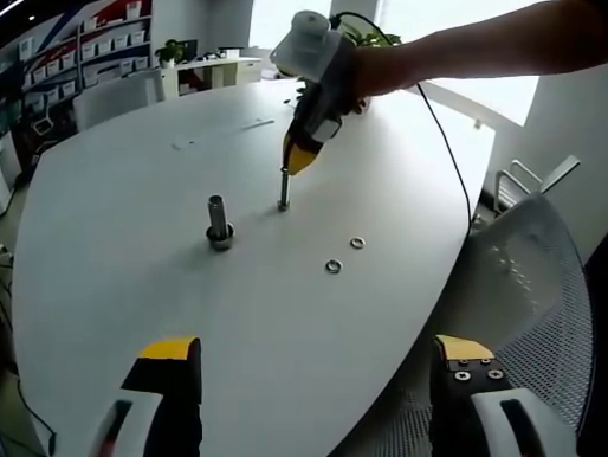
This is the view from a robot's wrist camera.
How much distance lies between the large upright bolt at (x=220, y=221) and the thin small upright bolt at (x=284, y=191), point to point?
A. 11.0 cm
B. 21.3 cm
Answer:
A
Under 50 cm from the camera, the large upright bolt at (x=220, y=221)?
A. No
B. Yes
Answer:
B
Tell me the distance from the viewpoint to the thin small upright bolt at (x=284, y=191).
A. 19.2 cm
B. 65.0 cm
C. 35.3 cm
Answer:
C
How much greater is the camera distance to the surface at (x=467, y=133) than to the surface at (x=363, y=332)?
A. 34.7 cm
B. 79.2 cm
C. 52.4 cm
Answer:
B
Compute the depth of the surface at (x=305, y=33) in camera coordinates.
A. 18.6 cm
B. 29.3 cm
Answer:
A
